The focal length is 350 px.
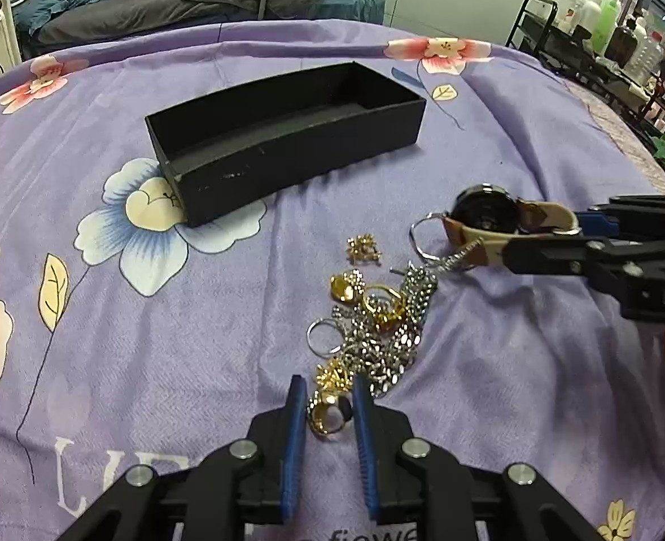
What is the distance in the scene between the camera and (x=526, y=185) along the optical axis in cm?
24.2

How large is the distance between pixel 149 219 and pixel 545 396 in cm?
25.7

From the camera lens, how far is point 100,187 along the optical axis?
223 mm

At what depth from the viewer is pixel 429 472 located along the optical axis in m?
0.067

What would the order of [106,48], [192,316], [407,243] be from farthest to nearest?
[106,48]
[407,243]
[192,316]

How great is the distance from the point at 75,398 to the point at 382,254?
0.185m

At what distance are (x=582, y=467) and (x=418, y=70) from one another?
439mm

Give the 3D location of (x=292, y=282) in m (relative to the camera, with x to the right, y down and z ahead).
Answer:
(-0.021, 0.006, 0.181)

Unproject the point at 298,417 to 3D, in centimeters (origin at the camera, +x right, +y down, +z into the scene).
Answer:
(-1.0, 4.2, 9.3)

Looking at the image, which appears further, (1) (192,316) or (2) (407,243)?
(2) (407,243)

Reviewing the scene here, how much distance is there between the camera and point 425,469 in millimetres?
68

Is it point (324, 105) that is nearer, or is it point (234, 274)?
point (234, 274)

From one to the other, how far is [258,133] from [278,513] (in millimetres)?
270

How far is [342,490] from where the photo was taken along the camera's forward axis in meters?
0.121

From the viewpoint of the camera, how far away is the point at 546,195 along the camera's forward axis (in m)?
0.233

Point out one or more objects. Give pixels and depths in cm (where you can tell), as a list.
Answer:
- single gold charm (363,249): 19.8 cm
- bottle cart (608,26)
- purple cloth (49,195): 21.0 cm
- open black box (286,139): 19.8 cm
- gold ring (328,416)

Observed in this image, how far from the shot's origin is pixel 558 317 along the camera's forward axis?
16.6cm

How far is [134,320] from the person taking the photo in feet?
0.521
